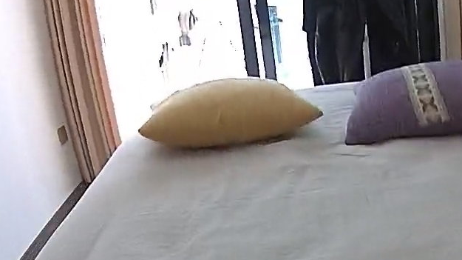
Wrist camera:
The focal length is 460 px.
**Question:** Judging from the image, how far is the purple pillow seen at x=428, y=102 from the yellow pillow seen at x=228, y=114 (mm)?
**Answer:** 462 millimetres

**Question:** Need depth of the yellow pillow seen at x=228, y=114 from the camera. (in mm)
**Answer:** 1039 millimetres

**Question:** The purple pillow seen at x=428, y=102 is how far from the camera (mm)?
**Answer:** 1021 millimetres

**Question:** What would a ruler say the yellow pillow seen at x=228, y=114 is, lengthwise (mm)?
**Answer:** 398 millimetres

